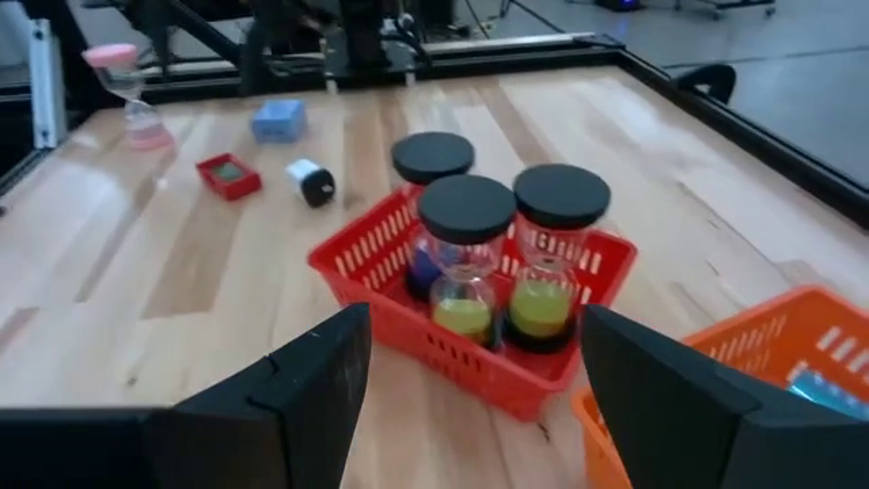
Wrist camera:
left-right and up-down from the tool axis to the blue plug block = left: 17.9 cm / up: 1.3 cm
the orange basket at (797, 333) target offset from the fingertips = right: 17.4 cm / down: 6.4 cm / forward: 9.7 cm
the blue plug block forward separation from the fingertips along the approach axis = 39.3 cm
